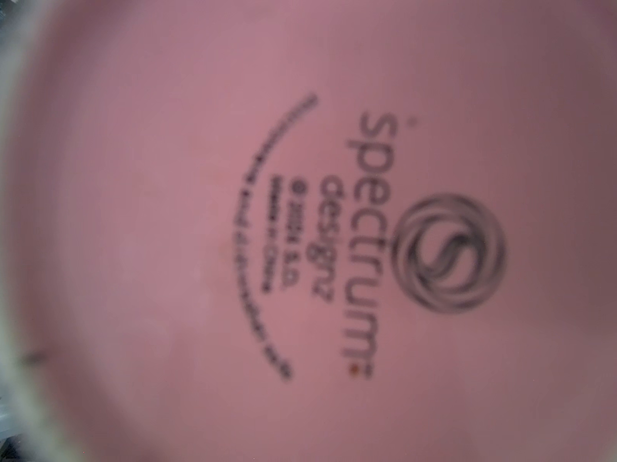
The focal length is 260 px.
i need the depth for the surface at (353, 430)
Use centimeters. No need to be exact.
6

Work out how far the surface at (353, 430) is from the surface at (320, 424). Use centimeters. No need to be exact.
1

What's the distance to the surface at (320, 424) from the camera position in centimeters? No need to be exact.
7

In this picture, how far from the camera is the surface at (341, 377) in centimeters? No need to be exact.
6

